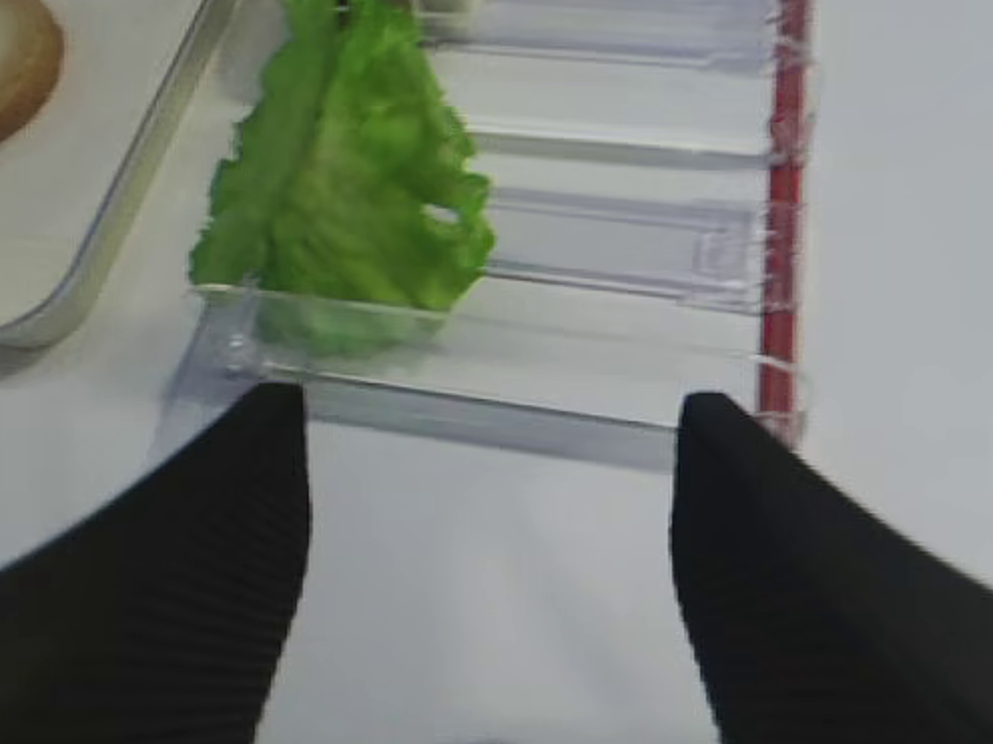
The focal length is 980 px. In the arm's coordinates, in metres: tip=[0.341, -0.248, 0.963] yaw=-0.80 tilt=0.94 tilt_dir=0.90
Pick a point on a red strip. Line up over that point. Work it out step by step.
Red strip: pixel (777, 398)
Going straight down, the gripper lands at: (602, 652)
Gap right in the picture ≈ 0.056 m
Gap up in the picture ≈ 0.069 m
Picture right, in the arm's axes = (cos(yaw), sin(yaw)) = (cos(-0.80), sin(-0.80)) = (0.697, -0.717)
Picture up, in the arm's axes = (-sin(yaw), cos(yaw)) = (0.717, 0.697)
Move = gap right · picture right + gap up · picture up = 0.056 · (0.697, -0.717) + 0.069 · (0.717, 0.697) = (0.089, 0.008) m
Goal = tip + move = (0.341, -0.248) + (0.089, 0.008) = (0.430, -0.240) m
Length of the move = √(0.089² + 0.008²) = 0.089 m
Lined up before the move (within 0.02 m)? 0.089 ≥ 0.02, so no
